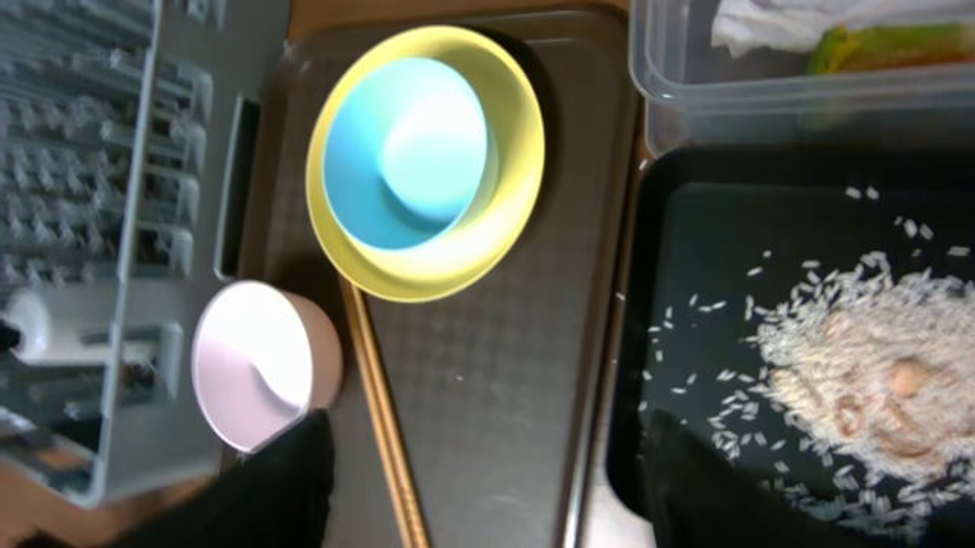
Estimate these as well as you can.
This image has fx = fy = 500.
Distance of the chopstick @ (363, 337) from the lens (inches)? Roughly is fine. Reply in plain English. The distance between the lens and the chopstick @ (363, 337) is 14 inches.
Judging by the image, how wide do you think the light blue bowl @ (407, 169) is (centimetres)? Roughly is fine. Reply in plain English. To grasp the light blue bowl @ (407, 169), the gripper must open about 11 centimetres.
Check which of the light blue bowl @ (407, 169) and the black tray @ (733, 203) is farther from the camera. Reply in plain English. Between the black tray @ (733, 203) and the light blue bowl @ (407, 169), the one that lies farther from the camera is the light blue bowl.
